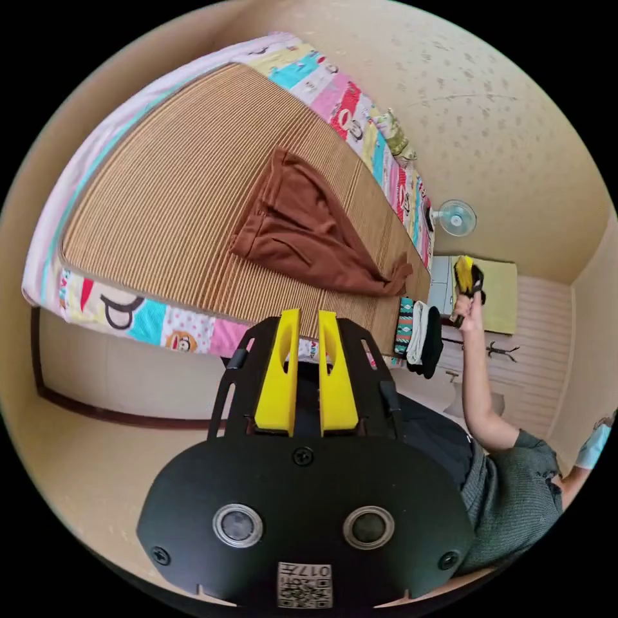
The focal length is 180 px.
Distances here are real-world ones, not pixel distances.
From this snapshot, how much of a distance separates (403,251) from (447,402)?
2529 millimetres

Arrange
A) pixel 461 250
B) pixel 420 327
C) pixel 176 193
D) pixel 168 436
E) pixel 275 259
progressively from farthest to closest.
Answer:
pixel 461 250
pixel 420 327
pixel 168 436
pixel 275 259
pixel 176 193

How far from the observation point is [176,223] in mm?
289

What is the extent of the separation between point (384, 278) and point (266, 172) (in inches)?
27.82

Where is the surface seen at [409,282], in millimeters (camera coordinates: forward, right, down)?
(1162, 699, -232)

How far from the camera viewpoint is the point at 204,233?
33.6 centimetres

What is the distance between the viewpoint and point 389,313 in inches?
39.33

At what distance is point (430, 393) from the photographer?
7.726 feet

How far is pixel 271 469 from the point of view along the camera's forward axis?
42mm

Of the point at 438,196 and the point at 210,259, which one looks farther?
the point at 438,196

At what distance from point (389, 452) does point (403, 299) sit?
3.927 ft

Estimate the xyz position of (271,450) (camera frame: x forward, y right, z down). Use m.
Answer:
(0.048, -0.012, 0.043)

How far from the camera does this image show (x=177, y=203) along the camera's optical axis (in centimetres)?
28.0

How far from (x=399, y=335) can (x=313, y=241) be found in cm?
85.1

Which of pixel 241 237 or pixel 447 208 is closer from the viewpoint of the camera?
pixel 241 237

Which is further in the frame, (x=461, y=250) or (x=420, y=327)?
(x=461, y=250)

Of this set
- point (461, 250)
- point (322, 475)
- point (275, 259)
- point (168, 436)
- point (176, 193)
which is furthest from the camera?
point (461, 250)

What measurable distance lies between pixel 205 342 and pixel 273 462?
41.0 centimetres

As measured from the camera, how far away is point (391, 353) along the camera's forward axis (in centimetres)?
110.2

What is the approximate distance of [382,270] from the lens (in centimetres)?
87.3

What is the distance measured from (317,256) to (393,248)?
0.635 metres

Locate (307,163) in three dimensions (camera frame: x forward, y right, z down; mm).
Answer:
(463, -11, -491)

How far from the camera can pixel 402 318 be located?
108.1 centimetres
